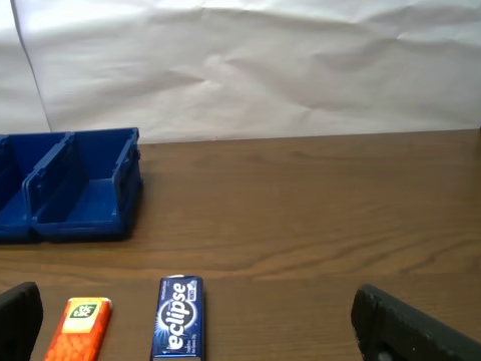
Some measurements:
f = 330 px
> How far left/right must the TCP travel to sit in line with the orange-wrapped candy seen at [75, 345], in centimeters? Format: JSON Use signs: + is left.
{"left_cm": 9.8}
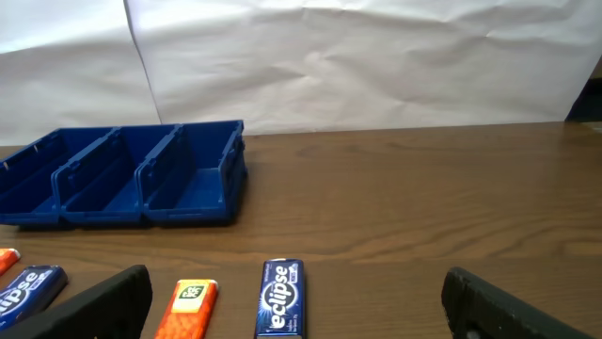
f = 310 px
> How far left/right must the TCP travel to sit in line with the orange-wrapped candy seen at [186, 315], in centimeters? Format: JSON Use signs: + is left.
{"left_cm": 9.7}
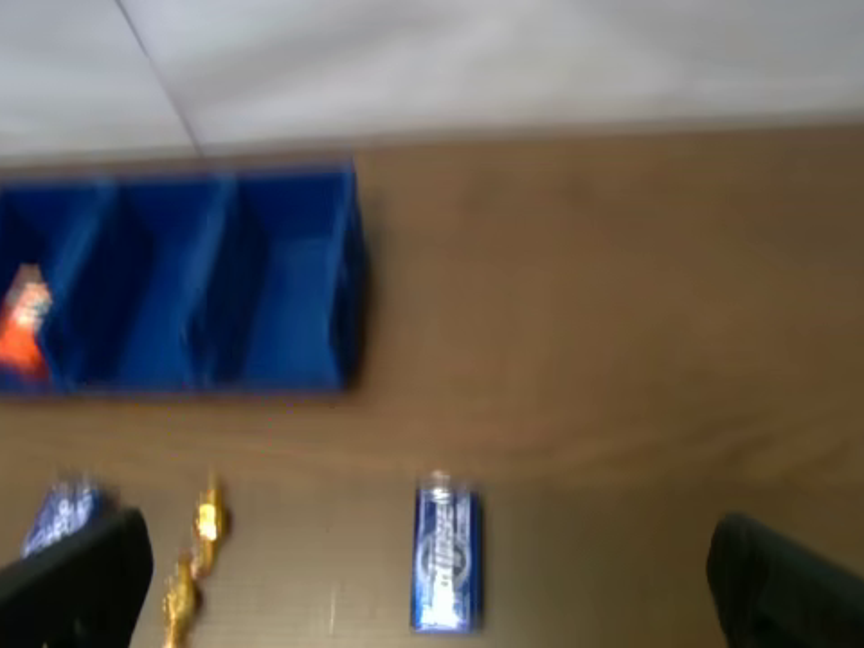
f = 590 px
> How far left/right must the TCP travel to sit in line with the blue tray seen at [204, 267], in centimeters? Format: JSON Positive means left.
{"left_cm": 16.1}
